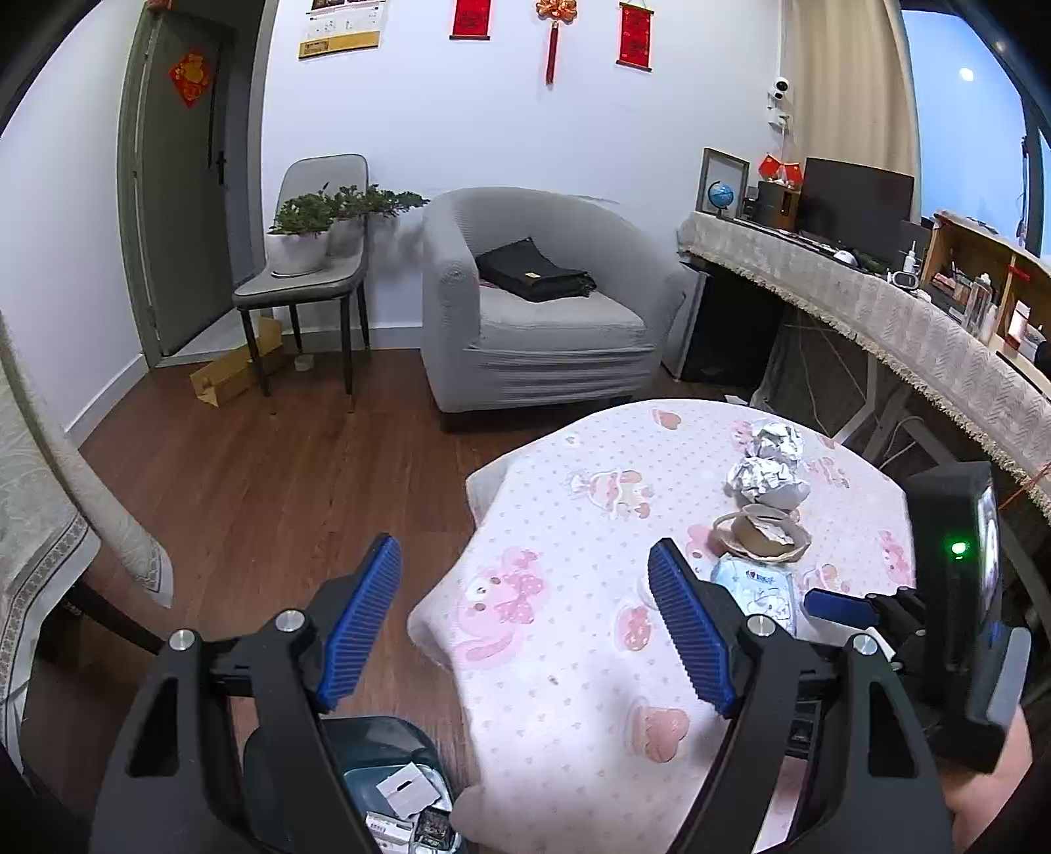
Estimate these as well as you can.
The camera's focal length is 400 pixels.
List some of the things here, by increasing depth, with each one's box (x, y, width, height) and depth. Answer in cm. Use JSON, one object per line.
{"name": "crumpled foil ball", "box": [727, 457, 83, 55], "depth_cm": 24.1}
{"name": "crumpled foil ball", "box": [746, 422, 57, 47], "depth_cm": 30.2}
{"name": "gray armchair", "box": [422, 188, 270, 225], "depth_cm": 97.6}
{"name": "potted green plant", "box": [265, 187, 68, 89], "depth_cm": 97.8}
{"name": "gray chair", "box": [233, 154, 137, 242], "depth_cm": 103.6}
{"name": "potted green plant", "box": [329, 185, 100, 71], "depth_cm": 105.0}
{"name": "cardboard box", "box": [190, 317, 96, 90], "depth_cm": 118.0}
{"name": "black folded cloth", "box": [476, 238, 120, 64], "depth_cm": 119.3}
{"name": "small blue globe", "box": [707, 182, 28, 28], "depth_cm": 129.0}

